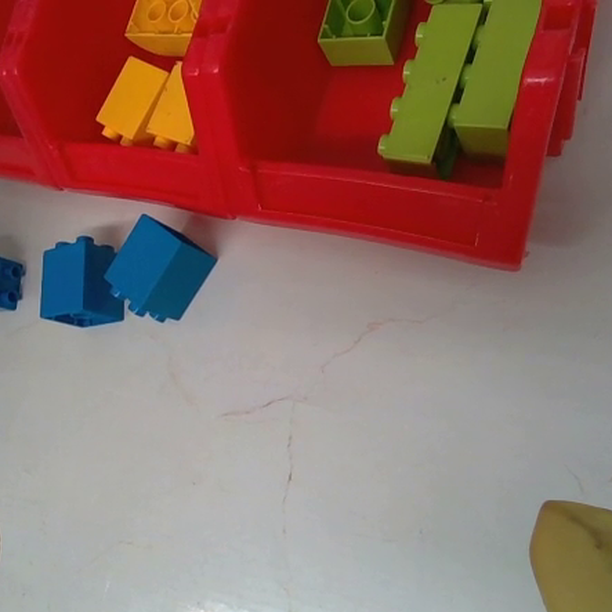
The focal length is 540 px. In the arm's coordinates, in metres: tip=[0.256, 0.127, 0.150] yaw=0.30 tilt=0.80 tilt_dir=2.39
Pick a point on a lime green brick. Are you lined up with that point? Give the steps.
Lime green brick: at (491, 79)
Where the gripper would land if lowered vertically: (425, 481)
Offset right in the image ≈ 0.040 m
Offset up in the image ≈ 0.142 m
Image right, in the arm's axes = (cos(yaw), sin(yaw)) = (cos(0.30), sin(0.30)) = (0.955, 0.296)
Image up, in the arm's axes = (-sin(yaw), cos(yaw)) = (-0.296, 0.955)
Move = offset right × image right + offset up × image up = 0.040 × (0.955, 0.296) + 0.142 × (-0.296, 0.955) = (-0.004, 0.147) m
Target = tip + move = (0.256, 0.127) + (-0.004, 0.147) = (0.252, 0.274) m
Length of the move = √((-0.004)² + 0.147²) = 0.147 m
Lined up (within 0.02 m)? 0.147 ≥ 0.02, so no
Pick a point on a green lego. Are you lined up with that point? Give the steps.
Green lego: at (362, 31)
Where the gripper would land if lowered vertically: (425, 481)
Offset right in the image ≈ -0.009 m
Offset up in the image ≈ 0.189 m
Image right, in the arm's axes = (cos(yaw), sin(yaw)) = (cos(0.30), sin(0.30)) = (0.955, 0.296)
Image up, in the arm's axes = (-sin(yaw), cos(yaw)) = (-0.296, 0.955)
Move = offset right × image right + offset up × image up = -0.009 × (0.955, 0.296) + 0.189 × (-0.296, 0.955) = (-0.065, 0.178) m
Target = tip + move = (0.256, 0.127) + (-0.065, 0.178) = (0.191, 0.305) m
Length of the move = √((-0.065)² + 0.178²) = 0.189 m
Lined up (within 0.02 m)? 0.189 ≥ 0.02, so no
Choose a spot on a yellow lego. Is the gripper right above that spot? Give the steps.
Yellow lego: at (131, 100)
Where the gripper would land if lowered vertically: (425, 481)
Offset right in the image ≈ -0.128 m
Offset up in the image ≈ 0.188 m
Image right, in the arm's axes = (cos(yaw), sin(yaw)) = (cos(0.30), sin(0.30)) = (0.955, 0.296)
Image up, in the arm's axes = (-sin(yaw), cos(yaw)) = (-0.296, 0.955)
Move = offset right × image right + offset up × image up = -0.128 × (0.955, 0.296) + 0.188 × (-0.296, 0.955) = (-0.178, 0.142) m
Target = tip + move = (0.256, 0.127) + (-0.178, 0.142) = (0.078, 0.269) m
Length of the move = √((-0.178)² + 0.142²) = 0.228 m
Lined up (within 0.02 m)? 0.228 ≥ 0.02, so no
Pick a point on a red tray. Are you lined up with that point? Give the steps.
Red tray: at (3, 82)
Where the gripper would land if lowered vertically: (425, 481)
Offset right in the image ≈ -0.174 m
Offset up in the image ≈ 0.188 m
Image right, in the arm's axes = (cos(yaw), sin(yaw)) = (cos(0.30), sin(0.30)) = (0.955, 0.296)
Image up, in the arm's axes = (-sin(yaw), cos(yaw)) = (-0.296, 0.955)
Move = offset right × image right + offset up × image up = -0.174 × (0.955, 0.296) + 0.188 × (-0.296, 0.955) = (-0.222, 0.128) m
Target = tip + move = (0.256, 0.127) + (-0.222, 0.128) = (0.034, 0.255) m
Length of the move = √((-0.222)² + 0.128²) = 0.256 m
Lined up (within 0.02 m)? 0.256 ≥ 0.02, so no
